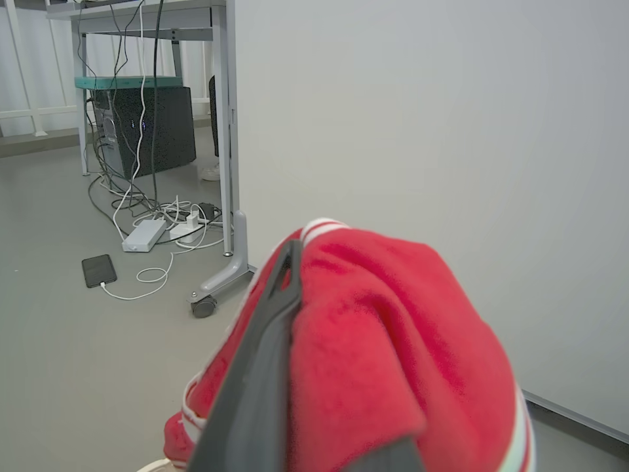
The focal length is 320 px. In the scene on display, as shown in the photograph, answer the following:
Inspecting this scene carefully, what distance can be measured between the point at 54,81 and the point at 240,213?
98.52 inches

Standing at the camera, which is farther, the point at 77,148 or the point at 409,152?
the point at 77,148

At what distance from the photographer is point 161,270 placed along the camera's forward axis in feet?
3.42

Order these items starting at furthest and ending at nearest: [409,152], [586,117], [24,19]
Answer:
1. [24,19]
2. [409,152]
3. [586,117]

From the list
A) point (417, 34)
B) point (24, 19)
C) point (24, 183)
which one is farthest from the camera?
point (24, 19)

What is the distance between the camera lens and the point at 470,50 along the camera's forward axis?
48.7 cm

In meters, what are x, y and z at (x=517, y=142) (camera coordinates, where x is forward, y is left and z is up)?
(0.499, -0.318, 0.147)

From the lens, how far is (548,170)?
19.32 inches

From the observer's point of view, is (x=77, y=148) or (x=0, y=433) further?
(x=77, y=148)

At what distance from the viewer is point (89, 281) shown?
37.76 inches

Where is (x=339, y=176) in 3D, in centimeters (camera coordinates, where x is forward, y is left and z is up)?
(69.1, -5.2, 12.9)

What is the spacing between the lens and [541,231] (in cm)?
52.6

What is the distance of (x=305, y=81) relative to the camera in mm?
655

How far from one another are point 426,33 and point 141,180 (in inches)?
66.38

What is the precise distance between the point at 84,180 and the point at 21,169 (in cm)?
50.8

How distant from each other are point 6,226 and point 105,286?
27.25 inches

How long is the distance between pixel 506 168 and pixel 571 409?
0.49m

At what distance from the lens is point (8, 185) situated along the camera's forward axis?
158.4 centimetres

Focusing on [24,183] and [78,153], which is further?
[78,153]

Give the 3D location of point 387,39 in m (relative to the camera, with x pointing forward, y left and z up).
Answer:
(0.544, -0.125, 0.338)

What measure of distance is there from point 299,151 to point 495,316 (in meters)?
0.53

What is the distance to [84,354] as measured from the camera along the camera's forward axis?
0.73 meters

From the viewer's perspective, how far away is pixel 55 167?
73.51 inches
